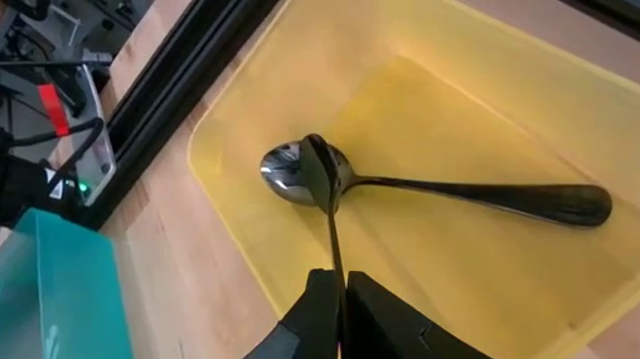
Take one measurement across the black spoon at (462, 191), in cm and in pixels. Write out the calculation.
Physical size ≈ 16.4 cm
Edges: (261, 163), (610, 212)
Size in pixels = √((610 − 261)² + (212 − 163)²) = 352 px
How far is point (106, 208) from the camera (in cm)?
37.7
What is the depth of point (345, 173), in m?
0.225
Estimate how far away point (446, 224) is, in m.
0.191
